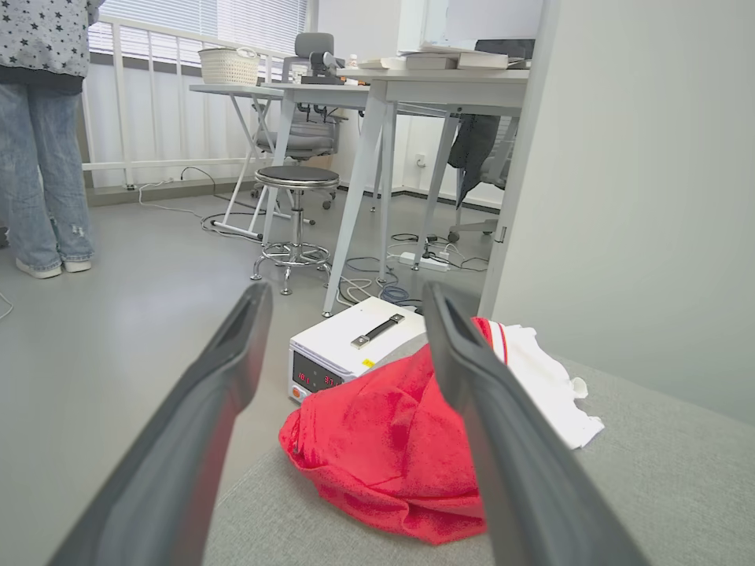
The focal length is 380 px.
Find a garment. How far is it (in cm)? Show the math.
Pixel: (25, 115)
Endpoints: (20, 85), (59, 264)
Apparent size = sqrt((59 - 20)^2 + (264 - 85)^2) = 183 px
Real size: about 64.0 cm
Distance from the camera = focal length * real size / apparent size = 380 * 64.0 / 183 = 132.9 cm
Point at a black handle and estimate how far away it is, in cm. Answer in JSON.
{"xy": [556, 527], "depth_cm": 4.9}
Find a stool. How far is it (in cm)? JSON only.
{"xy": [290, 254], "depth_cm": 156.0}
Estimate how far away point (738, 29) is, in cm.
46.4
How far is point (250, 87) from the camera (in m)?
1.854
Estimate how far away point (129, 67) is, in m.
2.406
